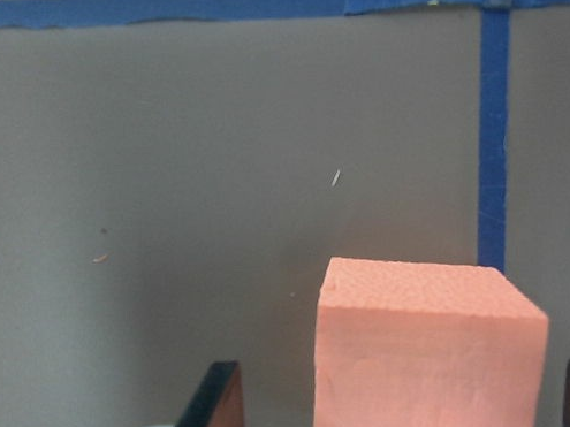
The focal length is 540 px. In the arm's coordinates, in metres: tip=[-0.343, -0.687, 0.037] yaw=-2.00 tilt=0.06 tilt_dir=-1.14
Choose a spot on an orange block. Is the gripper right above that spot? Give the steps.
Orange block: pixel (431, 349)
Going straight down, the gripper lands at: (401, 375)
Offset right in the image: about 0.005 m
Offset up in the image: about 0.015 m
Image right, in the arm's axes = (cos(yaw), sin(yaw)) = (cos(-2.00), sin(-2.00)) = (-0.416, -0.909)
Image up, in the arm's axes = (-sin(yaw), cos(yaw)) = (0.909, -0.416)
Move = offset right * image right + offset up * image up = 0.005 * (-0.416, -0.909) + 0.015 * (0.909, -0.416) = (0.012, -0.011) m
Target = tip + move = (-0.343, -0.687) + (0.012, -0.011) = (-0.331, -0.698) m
Length of the move = sqrt(0.012^2 + (-0.011)^2) = 0.016 m
Lined up (within 0.02 m)? 0.016 < 0.02, so yes
